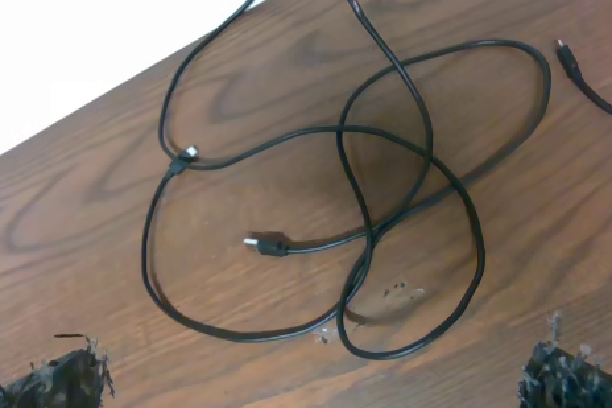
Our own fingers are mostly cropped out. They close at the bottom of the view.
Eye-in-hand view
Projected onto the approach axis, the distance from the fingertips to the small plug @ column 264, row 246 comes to 0.22 metres.
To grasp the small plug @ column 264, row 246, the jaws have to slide left.
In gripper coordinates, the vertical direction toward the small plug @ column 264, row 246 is down.
